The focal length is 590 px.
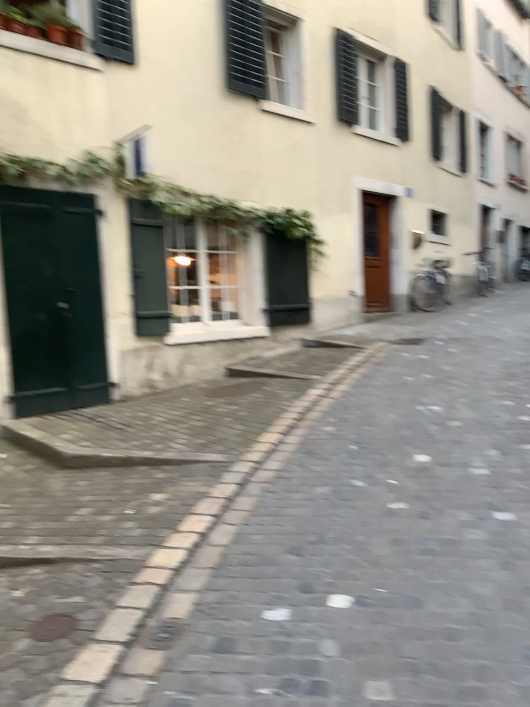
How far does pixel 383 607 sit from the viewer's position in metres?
2.43

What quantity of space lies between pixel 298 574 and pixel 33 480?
2.38 m

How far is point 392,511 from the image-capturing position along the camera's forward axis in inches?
129

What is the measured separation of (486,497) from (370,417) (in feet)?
5.71

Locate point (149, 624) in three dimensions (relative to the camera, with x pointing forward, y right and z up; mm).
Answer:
(2473, -489, -1138)

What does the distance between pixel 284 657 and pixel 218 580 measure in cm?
65

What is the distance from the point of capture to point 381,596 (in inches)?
98.5

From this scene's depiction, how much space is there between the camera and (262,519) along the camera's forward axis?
3355 mm

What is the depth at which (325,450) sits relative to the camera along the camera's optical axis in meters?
4.34

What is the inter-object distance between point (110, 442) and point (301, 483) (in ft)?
5.93

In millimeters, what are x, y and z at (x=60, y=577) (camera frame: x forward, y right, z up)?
(2859, -991, -1089)

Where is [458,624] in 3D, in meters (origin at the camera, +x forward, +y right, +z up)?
(2.29, 0.74, -1.05)

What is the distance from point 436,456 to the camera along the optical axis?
3.98 m

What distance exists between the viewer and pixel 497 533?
291 centimetres

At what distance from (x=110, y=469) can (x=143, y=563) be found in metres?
1.50

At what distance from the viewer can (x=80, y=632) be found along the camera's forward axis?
7.87ft

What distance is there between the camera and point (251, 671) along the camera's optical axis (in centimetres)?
215
